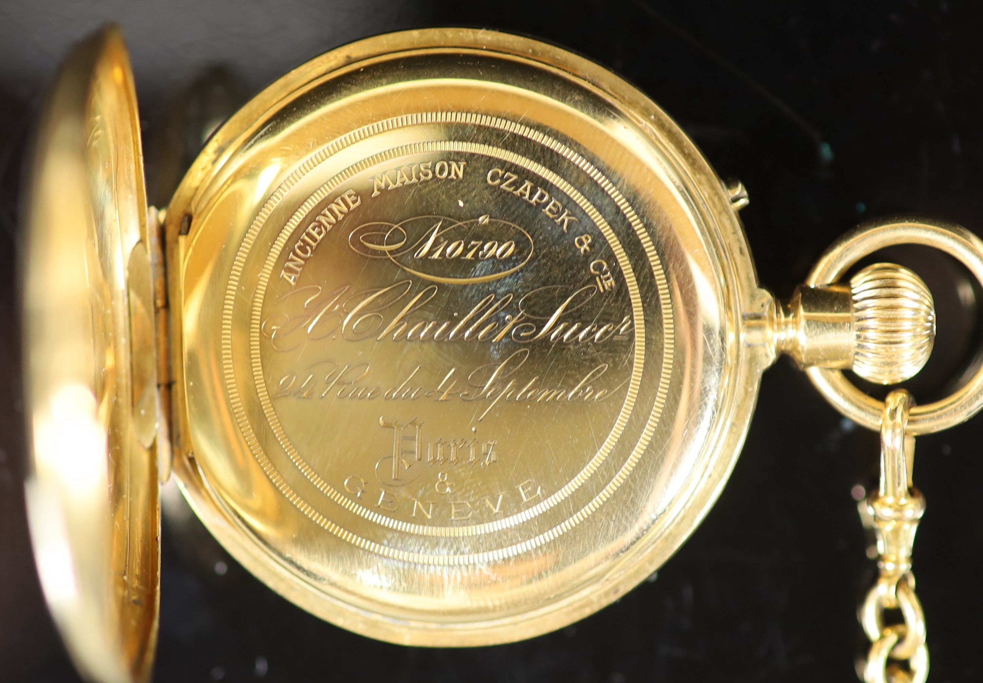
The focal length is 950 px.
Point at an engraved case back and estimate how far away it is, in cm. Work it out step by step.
Position in the image: (456, 339)
Opposite edges: (422, 34), (491, 639)
Apparent size = sqrt((491 - 422)**2 + (639 - 34)**2) = 609 px
True size ~ 5.1 cm
Distance = focal length * true size / apparent size = 950 * 5.1 / 609 = 8.0 cm
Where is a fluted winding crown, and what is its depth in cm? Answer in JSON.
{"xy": [891, 322], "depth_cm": 7.7}
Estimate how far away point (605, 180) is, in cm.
7.8
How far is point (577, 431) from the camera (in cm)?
8.0
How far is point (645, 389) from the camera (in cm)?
8.0
